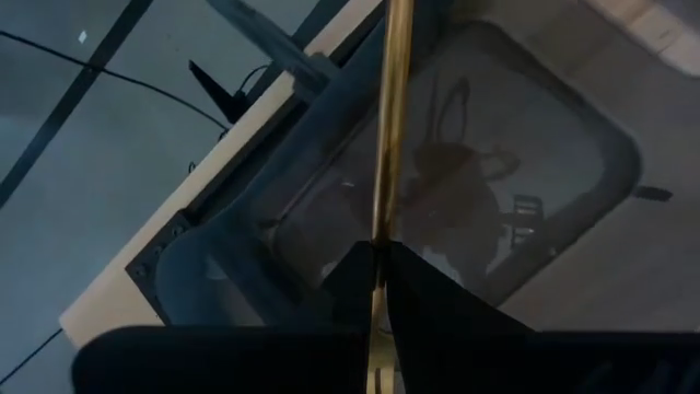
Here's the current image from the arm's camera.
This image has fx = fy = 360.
So how far away from us is the grey bin at <514, 164> in this picture? [inches] Answer: 6.9
So how far away from us is the spot at <36, 378> in this picture? [inches] Answer: 57.4
So how far away from us is the spot at <44, 364> in this picture? [inches] Answer: 56.5
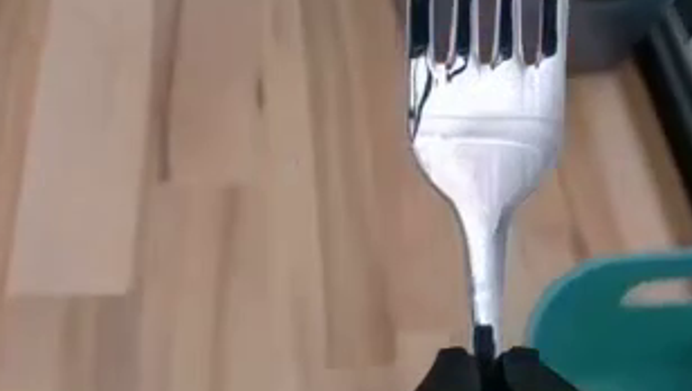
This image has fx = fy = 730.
So how far away from us is the silver fork at <486, 122> in this picture? [inches] Answer: 4.5
So how far away from us is the spot at <331, 102> in this picture? [inches] Answer: 13.4
So how far away from us is the spot at <466, 140> in this picture? [inches] Answer: 4.5
